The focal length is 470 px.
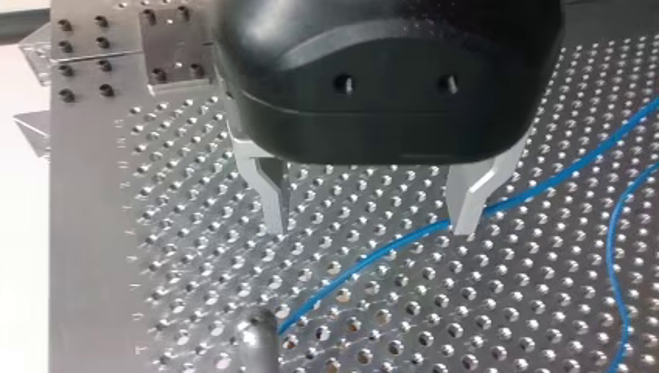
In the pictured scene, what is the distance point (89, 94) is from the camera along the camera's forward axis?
378 mm

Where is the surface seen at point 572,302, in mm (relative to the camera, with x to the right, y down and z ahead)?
(157, 67, 313)

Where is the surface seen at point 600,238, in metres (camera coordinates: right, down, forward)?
(0.193, 0.027, 0.344)

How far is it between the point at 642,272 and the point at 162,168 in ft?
1.14

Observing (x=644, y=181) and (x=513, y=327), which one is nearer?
(x=513, y=327)

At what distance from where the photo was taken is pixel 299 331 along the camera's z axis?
11.28 inches

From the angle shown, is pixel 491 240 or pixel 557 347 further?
pixel 491 240

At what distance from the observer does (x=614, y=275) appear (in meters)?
0.32

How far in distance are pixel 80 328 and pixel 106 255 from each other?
4.8cm

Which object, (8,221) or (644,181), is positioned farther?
(644,181)

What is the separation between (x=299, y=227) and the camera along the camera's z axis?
1.069 ft

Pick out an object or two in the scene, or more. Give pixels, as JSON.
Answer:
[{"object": "cable", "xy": [389, 249]}]

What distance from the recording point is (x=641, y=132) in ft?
1.35

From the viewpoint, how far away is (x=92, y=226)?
1.029 feet

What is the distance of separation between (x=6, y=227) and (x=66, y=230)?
0.06 meters

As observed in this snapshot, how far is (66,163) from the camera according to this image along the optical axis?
339mm

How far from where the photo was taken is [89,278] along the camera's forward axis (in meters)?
0.29

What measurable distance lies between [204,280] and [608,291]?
26.8 centimetres
